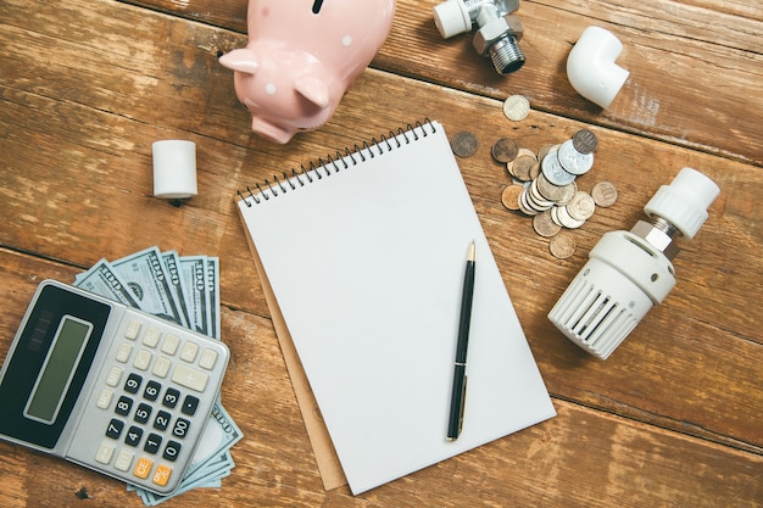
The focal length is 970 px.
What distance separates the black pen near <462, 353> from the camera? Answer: It's roughly 64.7 centimeters from the lens.
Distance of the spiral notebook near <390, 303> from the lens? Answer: 65.5 centimeters from the camera.
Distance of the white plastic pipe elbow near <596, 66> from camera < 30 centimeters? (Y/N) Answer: N
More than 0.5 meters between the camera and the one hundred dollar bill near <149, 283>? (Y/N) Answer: Y
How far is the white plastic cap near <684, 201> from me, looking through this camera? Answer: The white plastic cap near <684, 201> sits about 61.6 centimeters away.
